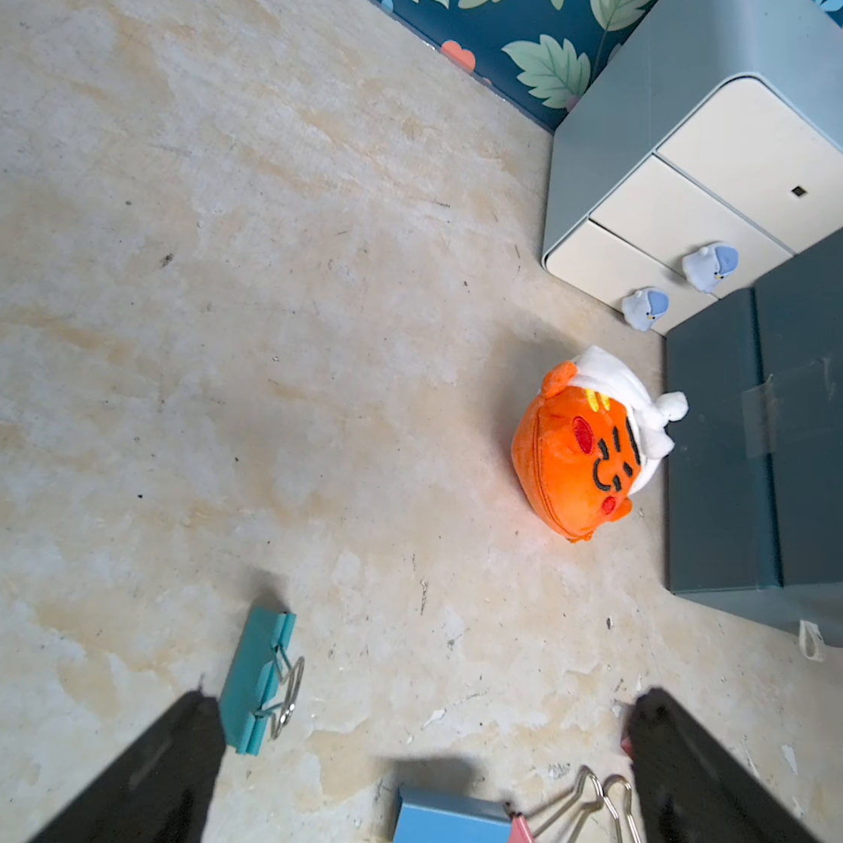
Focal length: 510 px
Prompt: If the gripper drifted off the lone teal clip located at 256,681 and ended up over the blue clip located at 450,832, which way did it drift, left or right?
1: right
2: left
Response: 1

Prompt: After rotating the image 180 degrees, would the lone teal clip located at 256,681 be shown lower than the blue clip located at 450,832?
1: yes
2: no
Response: 1

Prompt: Sliding a ruler held flat across the picture from its top edge downward, which of the blue clip located at 450,832 or the lone teal clip located at 256,681 does the ruler reach first?
1: the lone teal clip
2: the blue clip
Response: 1

Prompt: Viewing the camera frame through a mirror by mistake, on which side of the gripper would the lone teal clip located at 256,681 seem to be, right or left?
1: right
2: left
Response: 1

